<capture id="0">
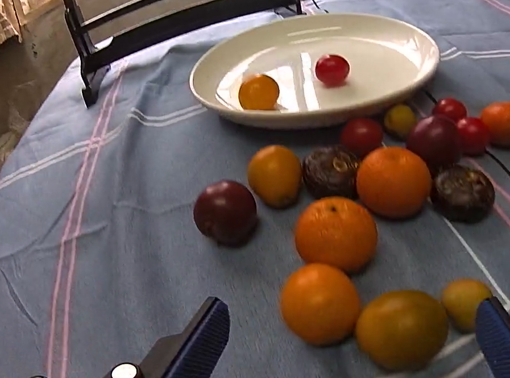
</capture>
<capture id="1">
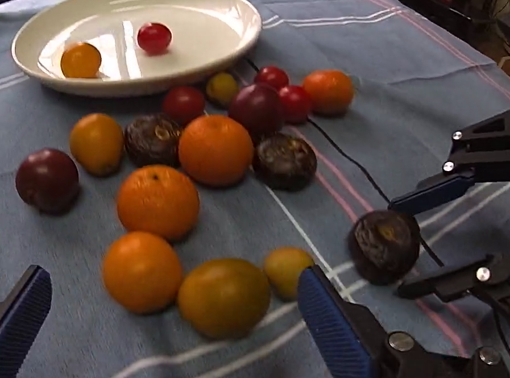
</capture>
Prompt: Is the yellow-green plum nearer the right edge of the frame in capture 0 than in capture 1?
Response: Yes.

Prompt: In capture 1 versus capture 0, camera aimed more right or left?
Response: Right.

